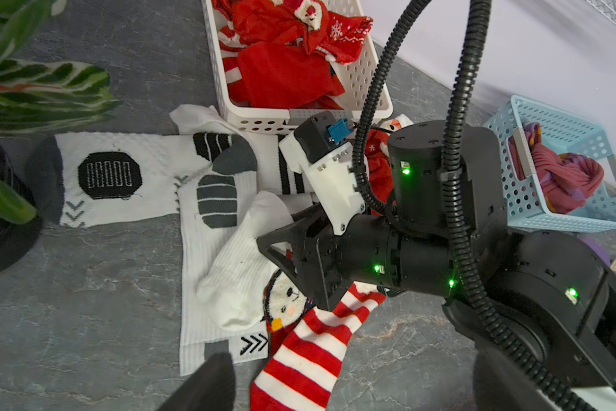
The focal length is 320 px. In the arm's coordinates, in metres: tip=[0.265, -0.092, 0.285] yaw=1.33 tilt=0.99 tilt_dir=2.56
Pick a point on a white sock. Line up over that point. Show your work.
White sock: at (231, 289)
Going straight down, the gripper lands at: (219, 356)
Offset right in the image: about -0.001 m
Offset up in the image: about 0.056 m
Image right, in the arm's axes = (cos(yaw), sin(yaw)) = (cos(1.33), sin(1.33)) = (0.238, 0.971)
Image up, in the arm's axes = (-sin(yaw), cos(yaw)) = (-0.971, 0.238)
Move = offset right * image right + offset up * image up = -0.001 * (0.238, 0.971) + 0.056 * (-0.971, 0.238) = (-0.055, 0.012) m
Goal = tip + move = (0.265, -0.092) + (-0.055, 0.012) = (0.210, -0.080) m
Length of the move = sqrt((-0.055)^2 + 0.012^2) = 0.056 m
Lined up already (within 0.02 m)? 0.056 >= 0.02, so no
